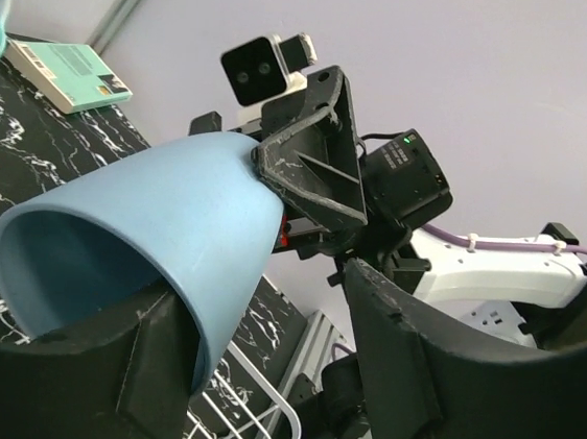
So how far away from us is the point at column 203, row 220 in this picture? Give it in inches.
5 inches.
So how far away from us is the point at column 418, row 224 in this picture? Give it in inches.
13 inches.
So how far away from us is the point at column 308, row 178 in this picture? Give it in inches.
8 inches.
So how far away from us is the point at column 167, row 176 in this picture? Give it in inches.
5 inches.
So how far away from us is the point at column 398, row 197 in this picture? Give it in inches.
12 inches.
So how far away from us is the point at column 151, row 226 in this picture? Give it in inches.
4 inches.
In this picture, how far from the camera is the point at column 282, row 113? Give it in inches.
10 inches.
